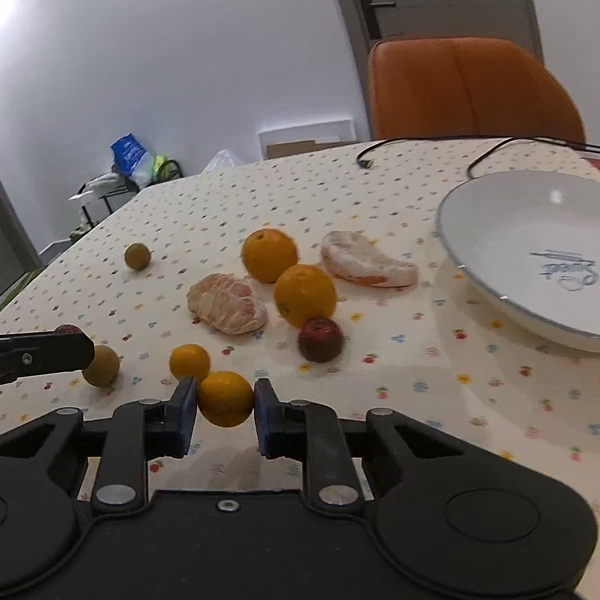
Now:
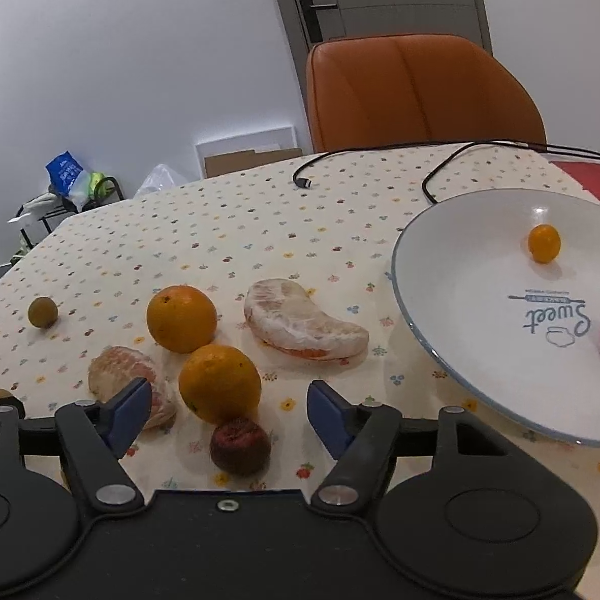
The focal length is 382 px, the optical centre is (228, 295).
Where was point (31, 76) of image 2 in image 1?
[96, 60]
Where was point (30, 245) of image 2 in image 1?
[91, 220]
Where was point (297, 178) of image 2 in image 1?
[360, 160]
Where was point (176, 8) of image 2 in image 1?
[239, 0]
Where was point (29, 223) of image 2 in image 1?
[90, 201]
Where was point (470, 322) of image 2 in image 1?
[498, 267]
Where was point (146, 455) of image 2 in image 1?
[240, 354]
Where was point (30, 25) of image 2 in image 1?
[95, 11]
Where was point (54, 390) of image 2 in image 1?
[153, 313]
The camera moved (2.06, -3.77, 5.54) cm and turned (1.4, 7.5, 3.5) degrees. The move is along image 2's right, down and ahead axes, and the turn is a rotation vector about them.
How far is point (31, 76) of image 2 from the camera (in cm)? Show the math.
Same point in image 1: (96, 60)
Lens distortion: too large to triangulate
Depth ≈ 155.1 cm
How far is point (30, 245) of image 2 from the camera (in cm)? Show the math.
Same point in image 1: (91, 220)
Lens distortion: too large to triangulate
Depth ≈ 198.5 cm
